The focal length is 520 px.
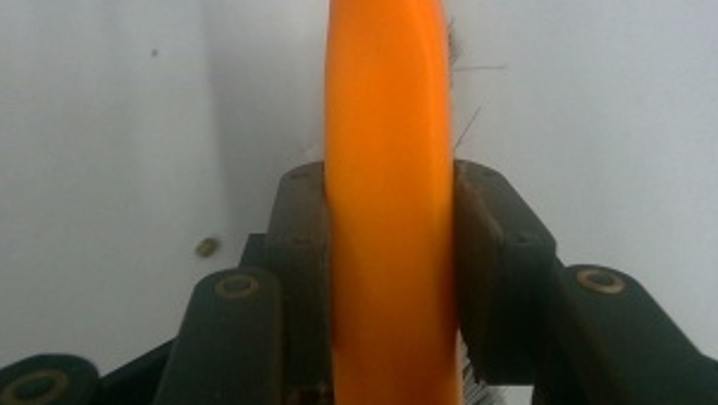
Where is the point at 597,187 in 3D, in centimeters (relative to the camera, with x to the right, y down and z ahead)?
(8.1, -0.5, 17.6)

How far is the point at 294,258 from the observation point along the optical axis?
0.076 meters

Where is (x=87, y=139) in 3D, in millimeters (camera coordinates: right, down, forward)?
(-67, -16, 126)

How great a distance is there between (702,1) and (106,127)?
221mm

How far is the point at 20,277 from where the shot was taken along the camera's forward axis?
0.117 m

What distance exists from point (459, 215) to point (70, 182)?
9.3 cm

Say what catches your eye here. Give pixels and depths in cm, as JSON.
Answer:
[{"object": "handle", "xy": [387, 103], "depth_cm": 8.0}, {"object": "single stray bean", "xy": [203, 244], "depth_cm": 13.1}]

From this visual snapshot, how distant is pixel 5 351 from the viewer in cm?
11.4

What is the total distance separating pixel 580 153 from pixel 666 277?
5.4cm

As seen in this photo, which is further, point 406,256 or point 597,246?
point 597,246

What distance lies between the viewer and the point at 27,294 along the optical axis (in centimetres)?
11.7

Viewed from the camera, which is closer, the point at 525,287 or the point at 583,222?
the point at 525,287

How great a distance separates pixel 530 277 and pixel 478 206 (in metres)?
0.015

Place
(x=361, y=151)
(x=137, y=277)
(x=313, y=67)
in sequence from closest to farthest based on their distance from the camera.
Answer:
1. (x=361, y=151)
2. (x=137, y=277)
3. (x=313, y=67)

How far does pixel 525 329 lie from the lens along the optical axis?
0.079 meters

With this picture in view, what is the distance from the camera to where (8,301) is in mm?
116

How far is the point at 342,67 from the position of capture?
8.2 cm

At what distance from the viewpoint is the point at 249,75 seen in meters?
0.141
